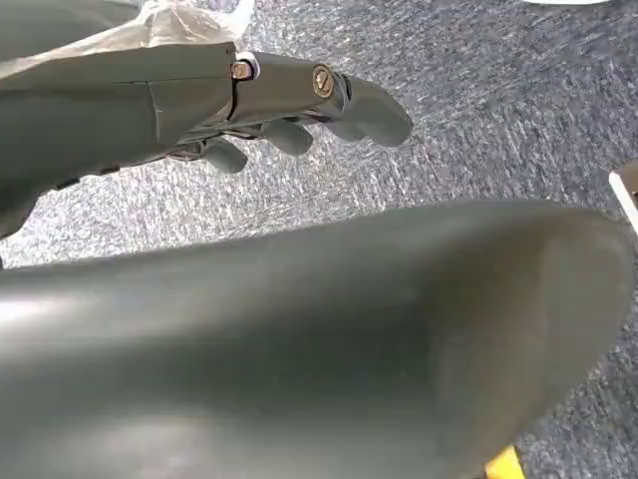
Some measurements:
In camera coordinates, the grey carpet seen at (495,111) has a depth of 580 millimeters.
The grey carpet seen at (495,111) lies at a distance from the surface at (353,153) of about 196 millimeters.
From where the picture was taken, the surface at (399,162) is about 614 millimeters away.
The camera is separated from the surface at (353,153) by 637 millimeters.
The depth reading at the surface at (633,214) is 520 millimeters.
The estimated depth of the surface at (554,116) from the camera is 558 millimeters.
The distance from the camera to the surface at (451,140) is 594 millimeters.
